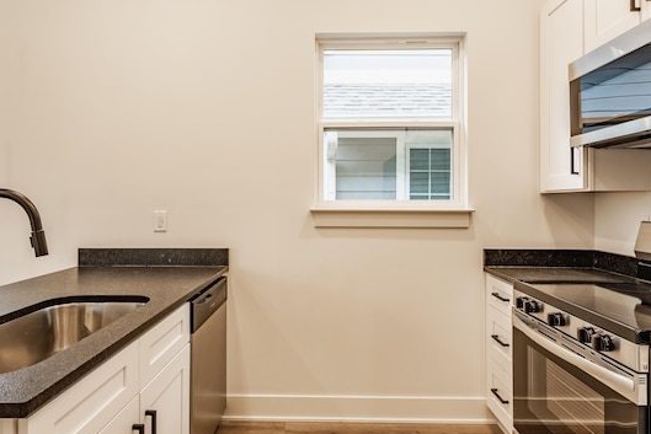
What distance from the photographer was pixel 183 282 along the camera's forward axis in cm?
204

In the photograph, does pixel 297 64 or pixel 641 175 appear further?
pixel 297 64

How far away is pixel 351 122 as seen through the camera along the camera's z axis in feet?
8.52

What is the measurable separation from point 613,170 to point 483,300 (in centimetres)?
94

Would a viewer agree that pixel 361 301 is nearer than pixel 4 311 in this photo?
No

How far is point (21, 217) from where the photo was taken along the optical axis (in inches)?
100

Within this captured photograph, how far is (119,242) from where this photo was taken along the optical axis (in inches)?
99.8

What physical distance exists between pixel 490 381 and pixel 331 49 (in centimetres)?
208

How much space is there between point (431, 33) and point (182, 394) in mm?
2232

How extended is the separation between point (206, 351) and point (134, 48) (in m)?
1.73

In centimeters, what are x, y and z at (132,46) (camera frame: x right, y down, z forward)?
(-111, -98, 250)

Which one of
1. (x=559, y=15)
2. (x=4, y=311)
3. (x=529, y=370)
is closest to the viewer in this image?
(x=4, y=311)

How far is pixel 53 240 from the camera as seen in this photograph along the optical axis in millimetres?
2534

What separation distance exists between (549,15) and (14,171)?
309 cm

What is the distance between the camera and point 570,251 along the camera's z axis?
98.3 inches

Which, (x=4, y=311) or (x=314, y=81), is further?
(x=314, y=81)

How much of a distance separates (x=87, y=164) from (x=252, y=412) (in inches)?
66.8

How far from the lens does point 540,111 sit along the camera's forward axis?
8.01 feet

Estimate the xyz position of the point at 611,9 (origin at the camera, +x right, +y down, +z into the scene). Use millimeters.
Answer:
(1198, -874, 1850)

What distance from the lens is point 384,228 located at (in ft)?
8.27

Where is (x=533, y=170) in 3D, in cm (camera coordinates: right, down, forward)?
(117, -26, 250)

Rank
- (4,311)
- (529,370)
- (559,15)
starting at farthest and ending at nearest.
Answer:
(559,15), (529,370), (4,311)

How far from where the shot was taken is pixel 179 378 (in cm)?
174
